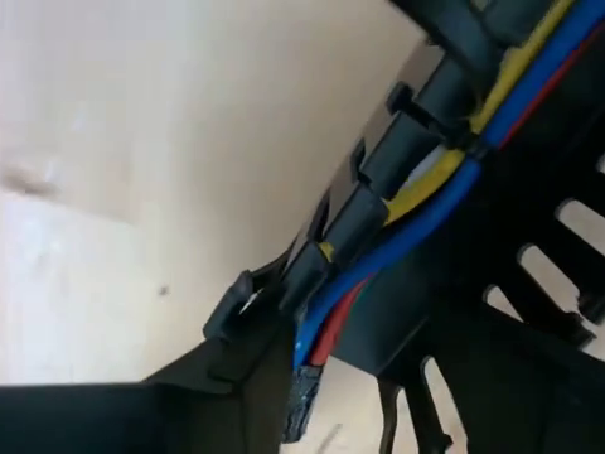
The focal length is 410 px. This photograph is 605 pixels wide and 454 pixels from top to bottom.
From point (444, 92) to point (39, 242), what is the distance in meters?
0.128

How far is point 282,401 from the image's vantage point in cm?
8.9

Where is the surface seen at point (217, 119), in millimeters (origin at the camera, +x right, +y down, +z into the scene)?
(-23, -29, 112)

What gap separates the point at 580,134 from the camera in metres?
0.096

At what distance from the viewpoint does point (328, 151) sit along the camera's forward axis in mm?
112

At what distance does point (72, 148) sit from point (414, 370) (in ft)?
0.402

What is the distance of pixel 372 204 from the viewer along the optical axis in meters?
0.078

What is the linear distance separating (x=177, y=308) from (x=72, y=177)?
0.051 meters

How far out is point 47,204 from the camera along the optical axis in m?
0.128

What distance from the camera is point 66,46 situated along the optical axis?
0.357 feet

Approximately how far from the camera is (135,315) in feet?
0.463

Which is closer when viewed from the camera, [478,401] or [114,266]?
[478,401]

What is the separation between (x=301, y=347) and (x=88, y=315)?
8.7 cm

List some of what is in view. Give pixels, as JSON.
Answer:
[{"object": "black slotted strip", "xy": [580, 240]}]

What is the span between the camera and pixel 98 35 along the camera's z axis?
10.7cm

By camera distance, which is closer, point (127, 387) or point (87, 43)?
point (127, 387)

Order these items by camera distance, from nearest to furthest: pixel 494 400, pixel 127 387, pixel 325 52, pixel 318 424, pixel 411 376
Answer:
pixel 127 387 < pixel 494 400 < pixel 325 52 < pixel 411 376 < pixel 318 424

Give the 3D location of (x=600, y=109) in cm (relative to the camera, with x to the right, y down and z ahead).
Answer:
(7.2, -2.9, 9.3)
